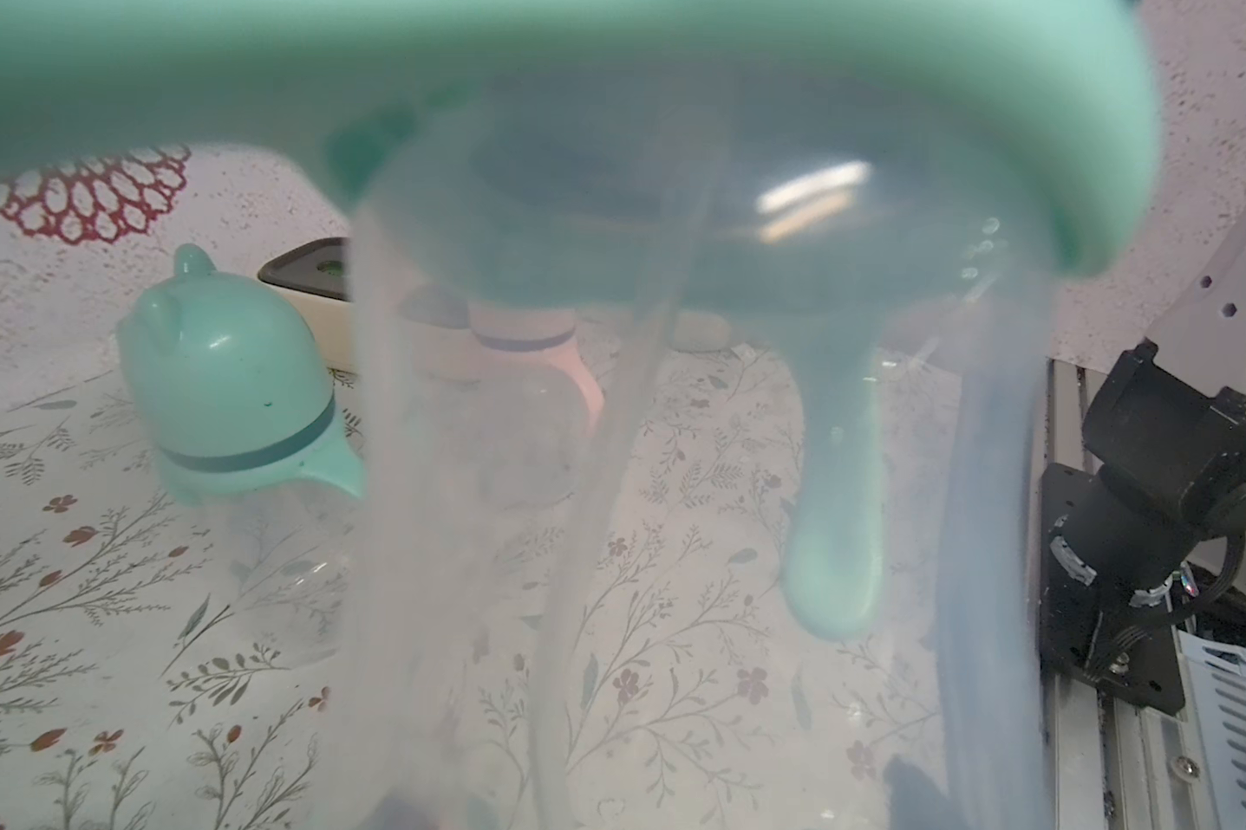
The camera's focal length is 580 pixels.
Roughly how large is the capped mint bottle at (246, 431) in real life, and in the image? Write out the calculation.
Physical span: about 19.9 cm
Edge pixels: (185, 245), (321, 658)
Span in pixels = sqrt((321 - 185)^2 + (658 - 245)^2) = 435 px
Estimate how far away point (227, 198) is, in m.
0.57
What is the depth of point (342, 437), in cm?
24.3
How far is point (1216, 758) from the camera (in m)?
0.31
